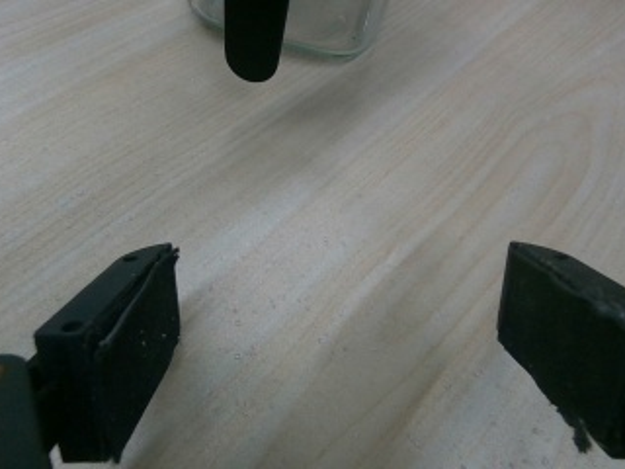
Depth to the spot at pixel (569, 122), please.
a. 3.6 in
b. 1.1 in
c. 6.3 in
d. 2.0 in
c
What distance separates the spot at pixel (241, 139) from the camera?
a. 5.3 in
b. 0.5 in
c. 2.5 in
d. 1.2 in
a
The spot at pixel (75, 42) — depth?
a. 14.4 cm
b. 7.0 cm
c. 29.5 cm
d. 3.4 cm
a
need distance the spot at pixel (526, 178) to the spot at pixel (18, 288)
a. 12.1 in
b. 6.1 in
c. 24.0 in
b
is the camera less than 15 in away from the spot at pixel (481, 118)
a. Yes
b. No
a
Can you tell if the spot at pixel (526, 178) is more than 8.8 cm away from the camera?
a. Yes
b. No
a
